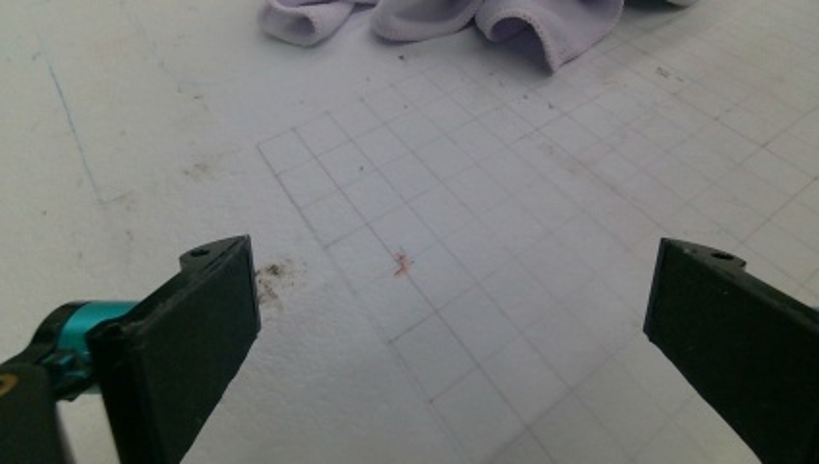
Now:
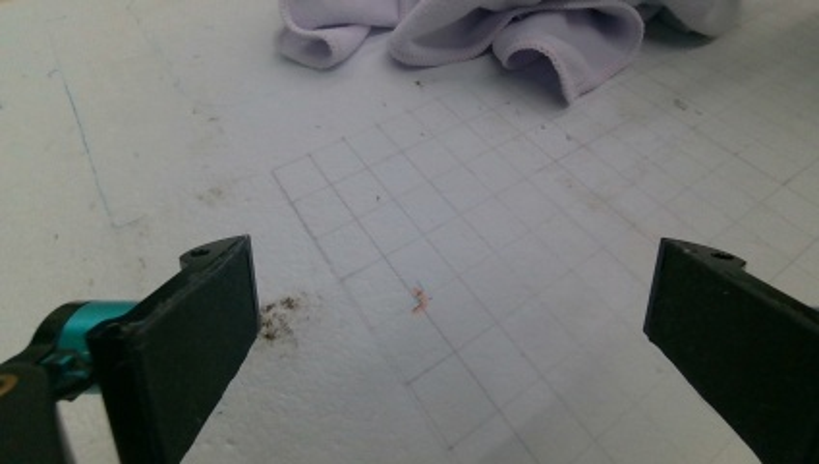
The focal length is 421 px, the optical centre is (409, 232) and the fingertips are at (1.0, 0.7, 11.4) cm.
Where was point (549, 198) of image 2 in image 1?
[530, 164]
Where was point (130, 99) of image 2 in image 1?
[115, 80]
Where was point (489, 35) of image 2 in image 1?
[472, 7]
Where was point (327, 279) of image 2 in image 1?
[311, 246]
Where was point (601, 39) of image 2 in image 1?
[582, 8]
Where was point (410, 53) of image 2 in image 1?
[393, 27]
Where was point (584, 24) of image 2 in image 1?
out of view
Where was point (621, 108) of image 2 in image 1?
[603, 77]
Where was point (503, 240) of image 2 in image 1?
[484, 206]
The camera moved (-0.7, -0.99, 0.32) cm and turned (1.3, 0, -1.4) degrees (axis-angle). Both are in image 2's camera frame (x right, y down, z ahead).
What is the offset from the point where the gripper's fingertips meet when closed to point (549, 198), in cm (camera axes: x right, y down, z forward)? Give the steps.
Match in image 1: (530, 164)
Lens distortion: small
Corrected for the turn = (530, 164) rotated by (-1.3, 0, 1.4) degrees = (531, 177)
Shift in y = 177 - 198 = -21 px
Pixels from centre = 177 - 232 = -55 px
Depth = (focal length × move down - pixels from centre × move ahead) / shift = (421 × (-0.99) - (-55) × 0.32) / (-21) = (-416.79 - (-17.6)) / (-21) = -399.19 / (-21) = 19.0 cm
Right of the camera = (x - centre x) × depth / focal length = (549 - 409) × 19.0 / 421 = 6.3 cm
Down from the camera = (y - centre y) × depth / focal length = (198 - 232) × 19.0 / 421 = -1.5 cm
From the fingertips = (right, down, depth) - fingertips = (6.3, -1.5, 19.0) - (1.0, 0.7, 11.4) = (5.3, -2.2, 7.6) cm
Between the fingers? no
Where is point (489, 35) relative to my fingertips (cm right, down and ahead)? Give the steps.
Match in image 1: (472, 7)
Lens distortion: small
Corrected for the turn = (472, 7) rotated by (-1.3, 0, 1.4) degrees = (477, 21)
Shift in y = 21 - 35 = -14 px
Pixels from centre = 21 - 232 = -211 px
Depth = (focal length × move down - pixels from centre × move ahead) / shift = (421 × (-0.99) - (-211) × 0.32) / (-14) = (-416.79 - (-67.52)) / (-14) = -349.27 / (-14) = 24.9 cm
Right of the camera = (x - centre x) × depth / focal length = (489 - 409) × 24.9 / 421 = 4.7 cm
Down from the camera = (y - centre y) × depth / focal length = (35 - 232) × 24.9 / 421 = -11.7 cm
From the fingertips = (right, down, depth) - fingertips = (4.7, -11.7, 24.9) - (1.0, 0.7, 11.4) = (3.7, -12.4, 13.5) cm
Between the fingers? no
